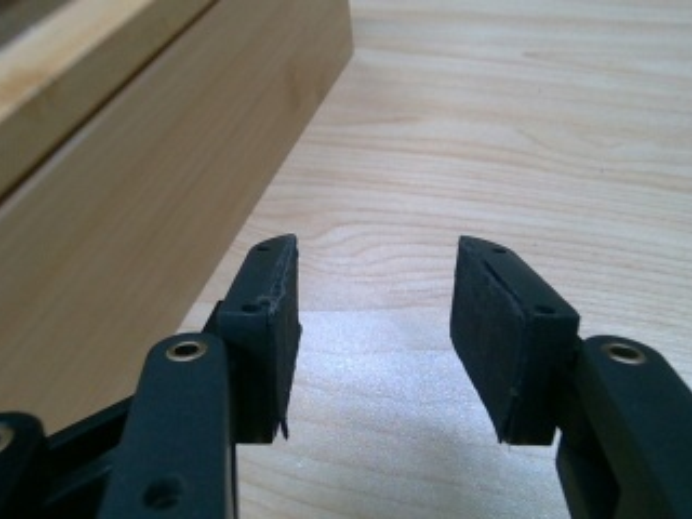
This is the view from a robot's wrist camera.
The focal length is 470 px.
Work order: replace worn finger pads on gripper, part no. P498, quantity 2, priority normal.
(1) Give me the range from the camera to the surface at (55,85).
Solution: I'd estimate 4.0 inches.
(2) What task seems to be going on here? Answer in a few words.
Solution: Unclear; gripper hovering, holding nothing
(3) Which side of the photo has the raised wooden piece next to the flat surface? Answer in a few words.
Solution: The left side
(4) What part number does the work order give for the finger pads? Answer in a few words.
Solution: P498
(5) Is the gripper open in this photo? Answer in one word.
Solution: Yes
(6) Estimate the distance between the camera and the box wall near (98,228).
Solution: I'd say 4.7 inches.
